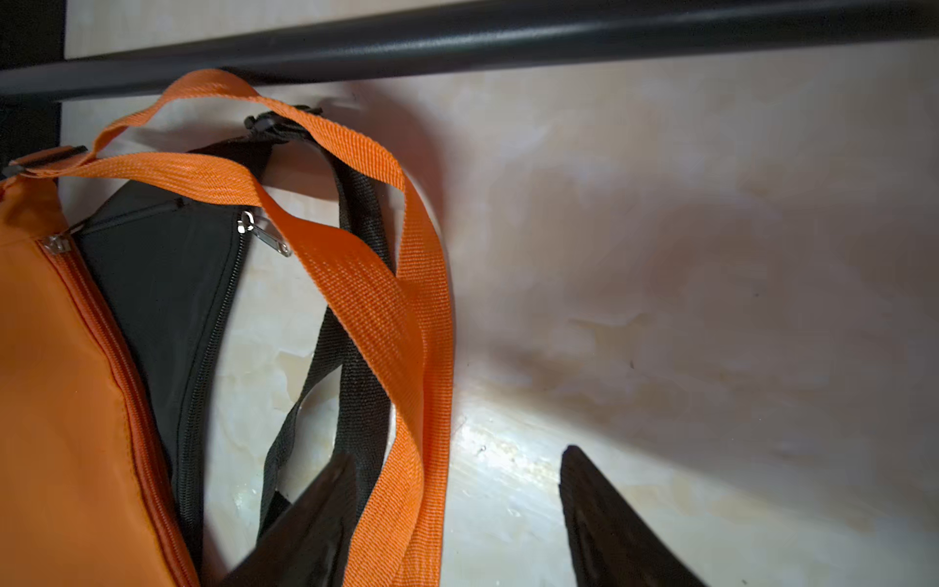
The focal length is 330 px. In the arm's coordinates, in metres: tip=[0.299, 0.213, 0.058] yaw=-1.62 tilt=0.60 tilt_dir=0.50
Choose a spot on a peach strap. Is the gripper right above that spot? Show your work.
Peach strap: pixel (392, 310)
Spot straight below the gripper: (496, 415)
Gap right in the image ≈ -0.030 m
Gap up in the image ≈ 0.042 m
Image right, in the arm's axes = (cos(yaw), sin(yaw)) = (cos(-1.62), sin(-1.62)) = (-0.049, -0.999)
Image up, in the arm's axes = (-sin(yaw), cos(yaw)) = (0.999, -0.049)
Move = gap right · image right + gap up · image up = -0.030 · (-0.049, -0.999) + 0.042 · (0.999, -0.049) = (0.043, 0.028) m
New position = tip + move = (0.299, 0.213) + (0.043, 0.028) = (0.342, 0.241) m
Distance to move = √(0.043² + 0.028²) = 0.051 m
Lined up (within 0.02 m)? 0.051 ≥ 0.02, so no
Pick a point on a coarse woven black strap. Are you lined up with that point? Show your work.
Coarse woven black strap: pixel (363, 398)
Spot straight below the gripper: (496, 415)
Gap right in the image ≈ -0.060 m
Gap up in the image ≈ 0.002 m
Image right, in the arm's axes = (cos(yaw), sin(yaw)) = (cos(-1.62), sin(-1.62)) = (-0.049, -0.999)
Image up, in the arm's axes = (-sin(yaw), cos(yaw)) = (0.999, -0.049)
Move = gap right · image right + gap up · image up = -0.060 · (-0.049, -0.999) + 0.002 · (0.999, -0.049) = (0.005, 0.060) m
New position = tip + move = (0.299, 0.213) + (0.005, 0.060) = (0.304, 0.273) m
Distance to move = √(0.005² + 0.060²) = 0.060 m
Lined up (within 0.02 m)? 0.060 ≥ 0.02, so no
